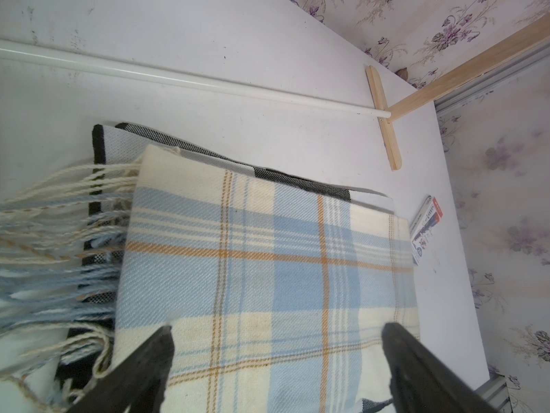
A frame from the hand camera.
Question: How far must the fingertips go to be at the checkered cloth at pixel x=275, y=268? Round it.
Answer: approximately 0.17 meters

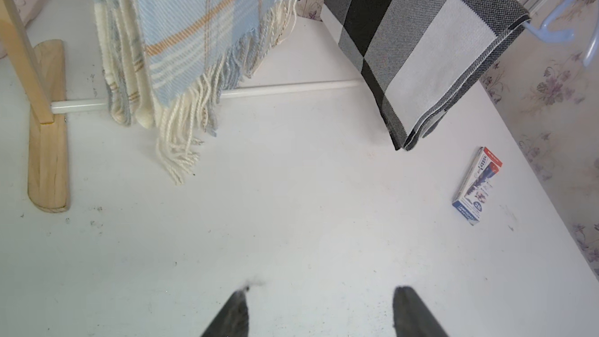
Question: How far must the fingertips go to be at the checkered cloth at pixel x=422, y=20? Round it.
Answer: approximately 0.36 meters

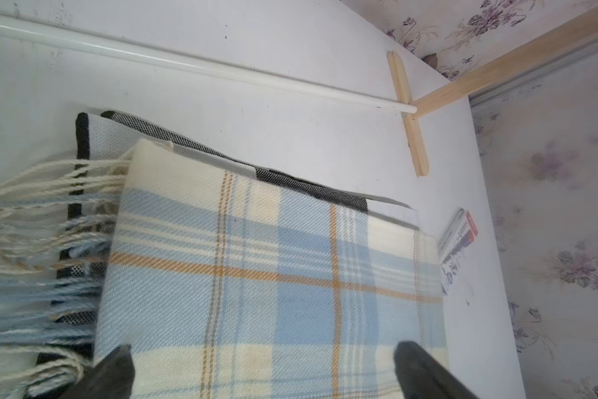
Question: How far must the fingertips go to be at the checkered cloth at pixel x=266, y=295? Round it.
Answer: approximately 0.17 meters

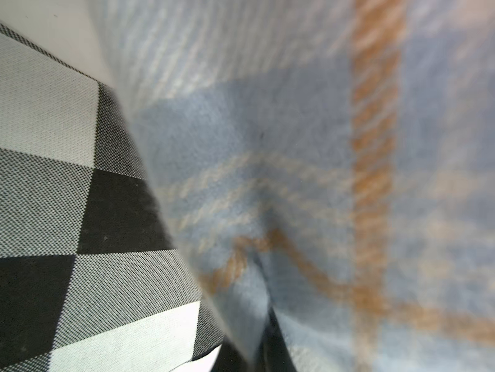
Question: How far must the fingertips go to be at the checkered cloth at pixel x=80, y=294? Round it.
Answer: approximately 0.19 meters

